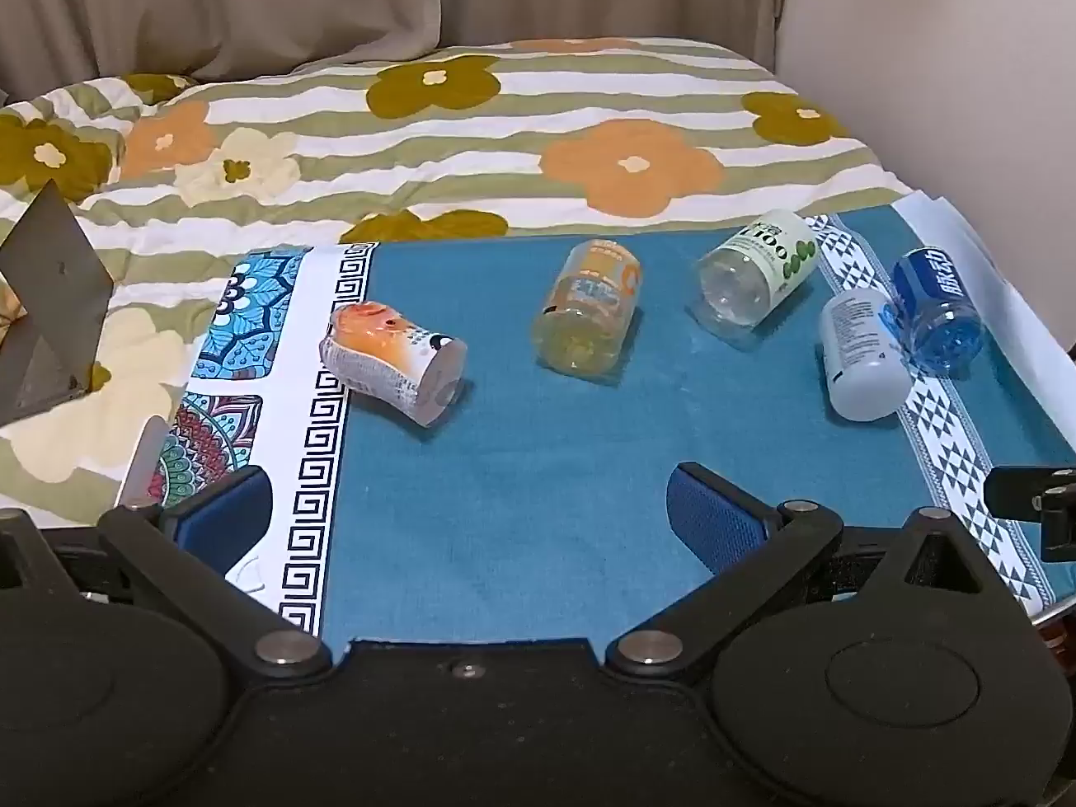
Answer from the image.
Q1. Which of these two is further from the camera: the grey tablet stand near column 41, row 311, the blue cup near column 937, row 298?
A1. grey tablet stand

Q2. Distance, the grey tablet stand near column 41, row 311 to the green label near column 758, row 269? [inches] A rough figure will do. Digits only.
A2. 30

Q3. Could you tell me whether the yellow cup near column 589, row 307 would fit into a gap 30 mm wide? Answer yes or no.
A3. No

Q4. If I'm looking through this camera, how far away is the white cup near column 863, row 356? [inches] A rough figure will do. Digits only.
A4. 13

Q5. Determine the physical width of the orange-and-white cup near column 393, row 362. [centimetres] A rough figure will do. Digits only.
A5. 5

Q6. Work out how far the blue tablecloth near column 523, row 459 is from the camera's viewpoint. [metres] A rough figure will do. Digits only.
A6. 0.38

